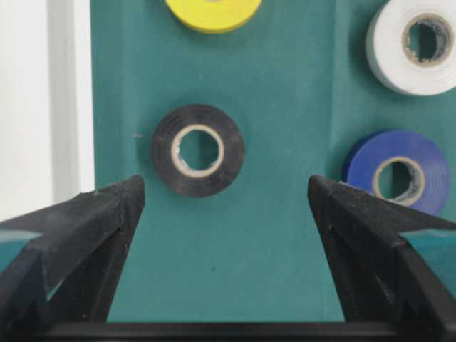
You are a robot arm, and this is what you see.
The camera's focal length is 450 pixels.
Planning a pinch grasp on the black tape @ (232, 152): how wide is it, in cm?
6.6 centimeters.
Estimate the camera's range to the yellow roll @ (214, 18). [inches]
12.3 inches.
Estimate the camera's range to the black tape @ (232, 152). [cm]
32.2 centimeters.
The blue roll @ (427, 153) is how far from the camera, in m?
0.324 meters.
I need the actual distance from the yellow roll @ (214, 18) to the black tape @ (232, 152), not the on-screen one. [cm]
9.3 centimeters.
